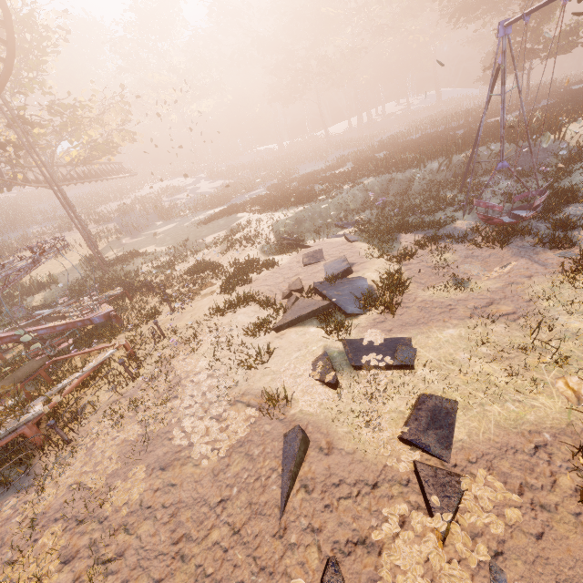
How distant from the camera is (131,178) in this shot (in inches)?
2378

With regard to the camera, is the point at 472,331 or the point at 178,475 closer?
the point at 178,475

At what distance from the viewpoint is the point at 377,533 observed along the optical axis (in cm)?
390

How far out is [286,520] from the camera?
4.39 meters

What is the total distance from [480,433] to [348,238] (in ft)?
34.2

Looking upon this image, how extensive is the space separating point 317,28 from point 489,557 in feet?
204

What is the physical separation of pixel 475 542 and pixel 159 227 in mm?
35251

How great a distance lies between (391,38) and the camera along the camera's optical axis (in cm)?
5209

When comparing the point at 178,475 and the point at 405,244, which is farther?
the point at 405,244

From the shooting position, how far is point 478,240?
1052 centimetres

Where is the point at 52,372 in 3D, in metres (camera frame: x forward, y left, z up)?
(10.36, 8.50, -2.87)

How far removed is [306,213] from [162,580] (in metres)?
16.8

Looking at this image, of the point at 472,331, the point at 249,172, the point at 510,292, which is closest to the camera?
the point at 472,331

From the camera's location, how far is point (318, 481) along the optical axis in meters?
4.75

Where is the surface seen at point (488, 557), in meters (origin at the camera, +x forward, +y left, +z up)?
(3.39, -2.30, -3.10)

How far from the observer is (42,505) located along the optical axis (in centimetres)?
550

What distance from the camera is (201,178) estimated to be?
5091 cm

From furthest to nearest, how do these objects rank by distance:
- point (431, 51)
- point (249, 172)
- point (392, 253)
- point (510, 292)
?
point (431, 51) > point (249, 172) > point (392, 253) > point (510, 292)

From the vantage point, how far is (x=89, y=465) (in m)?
6.03

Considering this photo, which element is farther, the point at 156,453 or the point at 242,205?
the point at 242,205

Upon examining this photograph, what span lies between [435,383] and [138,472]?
594 centimetres

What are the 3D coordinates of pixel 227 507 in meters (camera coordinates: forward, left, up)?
(4.84, 1.07, -3.59)

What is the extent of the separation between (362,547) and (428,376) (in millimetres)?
3204
